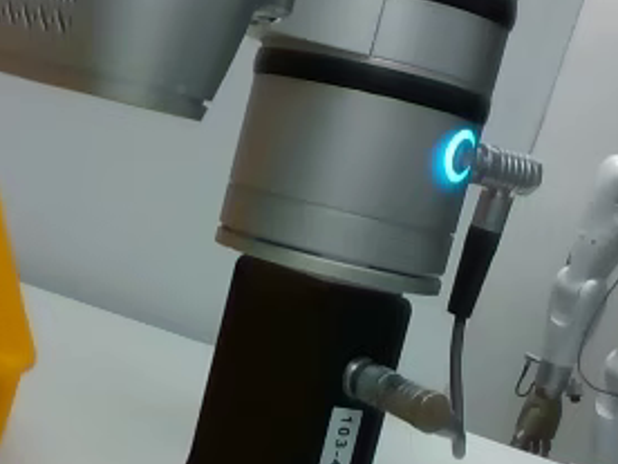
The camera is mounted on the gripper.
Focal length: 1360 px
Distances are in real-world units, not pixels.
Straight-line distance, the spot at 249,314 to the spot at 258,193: 3 cm.
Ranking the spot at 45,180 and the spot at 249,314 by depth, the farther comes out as the spot at 45,180.
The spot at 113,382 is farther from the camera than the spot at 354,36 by 42 cm.
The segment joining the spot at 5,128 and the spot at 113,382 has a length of 22 cm.
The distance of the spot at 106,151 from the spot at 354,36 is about 57 cm.
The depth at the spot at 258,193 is 30 cm.
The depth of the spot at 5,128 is 85 cm.
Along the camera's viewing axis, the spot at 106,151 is 84 cm out.
